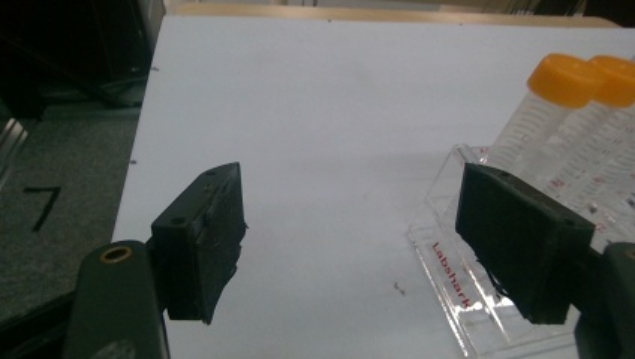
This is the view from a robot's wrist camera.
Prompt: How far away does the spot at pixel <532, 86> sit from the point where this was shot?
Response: 11.8 centimeters

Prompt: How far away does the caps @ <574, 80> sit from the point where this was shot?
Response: 10.8 centimeters

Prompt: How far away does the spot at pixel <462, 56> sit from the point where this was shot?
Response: 39.4 centimeters

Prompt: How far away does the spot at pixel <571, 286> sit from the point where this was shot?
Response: 6.9 centimeters

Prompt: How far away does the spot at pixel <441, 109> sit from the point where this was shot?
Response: 30.6 centimeters

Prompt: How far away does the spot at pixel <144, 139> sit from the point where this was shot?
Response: 23.1 centimeters

